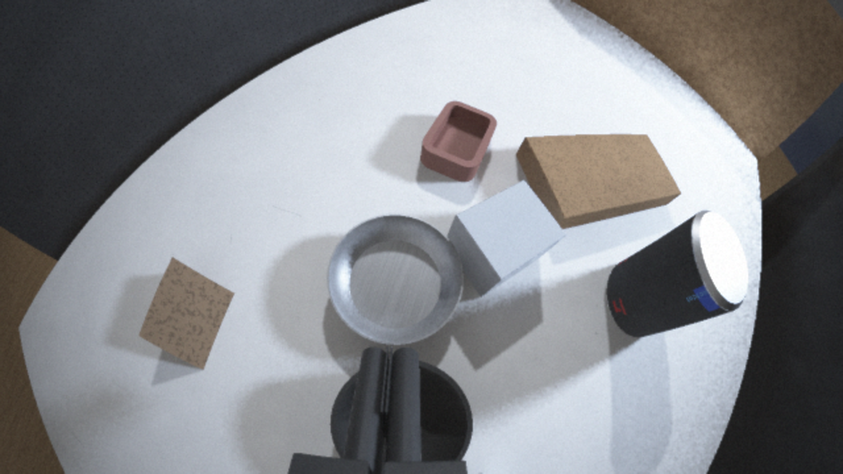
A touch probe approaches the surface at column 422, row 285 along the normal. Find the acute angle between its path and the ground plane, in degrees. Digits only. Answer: 90
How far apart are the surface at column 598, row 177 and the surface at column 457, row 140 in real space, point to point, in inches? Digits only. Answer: 5.4
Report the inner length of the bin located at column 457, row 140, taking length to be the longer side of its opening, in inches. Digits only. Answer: 2.4
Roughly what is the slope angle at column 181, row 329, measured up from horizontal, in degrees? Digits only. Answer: 35
